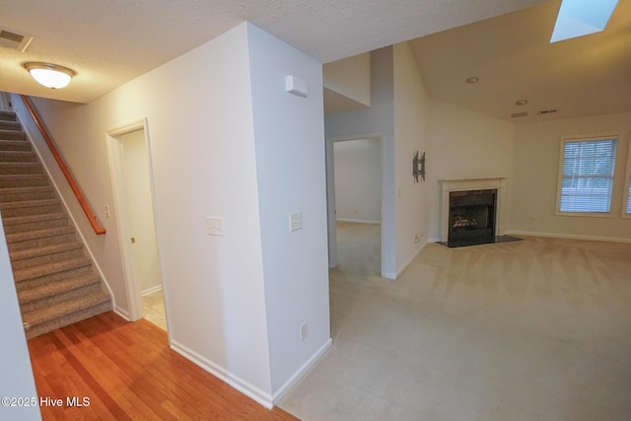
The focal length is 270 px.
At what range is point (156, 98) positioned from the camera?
2.04 metres

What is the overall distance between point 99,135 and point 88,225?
1155 millimetres

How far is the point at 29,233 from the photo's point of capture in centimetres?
312

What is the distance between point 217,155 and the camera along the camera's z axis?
1727 millimetres

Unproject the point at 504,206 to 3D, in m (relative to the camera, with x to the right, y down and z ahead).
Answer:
(4.00, -0.08, 5.82)

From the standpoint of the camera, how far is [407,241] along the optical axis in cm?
431

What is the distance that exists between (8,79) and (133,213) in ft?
5.37

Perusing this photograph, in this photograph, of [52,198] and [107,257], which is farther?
[52,198]

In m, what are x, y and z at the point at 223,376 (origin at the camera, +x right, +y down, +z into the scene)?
(-0.67, 1.21, 2.00)

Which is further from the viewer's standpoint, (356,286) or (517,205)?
(517,205)

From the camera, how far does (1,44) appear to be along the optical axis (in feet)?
5.09

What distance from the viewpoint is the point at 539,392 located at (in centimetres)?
179

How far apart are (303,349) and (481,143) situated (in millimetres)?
5485

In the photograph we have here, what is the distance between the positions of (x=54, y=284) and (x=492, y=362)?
170 inches

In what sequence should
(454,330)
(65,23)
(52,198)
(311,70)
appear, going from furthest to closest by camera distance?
(52,198) → (454,330) → (311,70) → (65,23)

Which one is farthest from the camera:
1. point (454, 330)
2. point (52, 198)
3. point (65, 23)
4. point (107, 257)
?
point (52, 198)

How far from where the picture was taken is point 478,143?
5551 millimetres

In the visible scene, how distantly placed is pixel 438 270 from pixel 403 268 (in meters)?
0.49

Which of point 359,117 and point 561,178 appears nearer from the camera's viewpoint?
point 359,117

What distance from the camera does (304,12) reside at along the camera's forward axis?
1.39 meters

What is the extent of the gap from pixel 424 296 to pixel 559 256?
2914 mm

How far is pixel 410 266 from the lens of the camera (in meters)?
4.23

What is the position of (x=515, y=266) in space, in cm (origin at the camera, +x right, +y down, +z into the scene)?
(297, 83, 408)
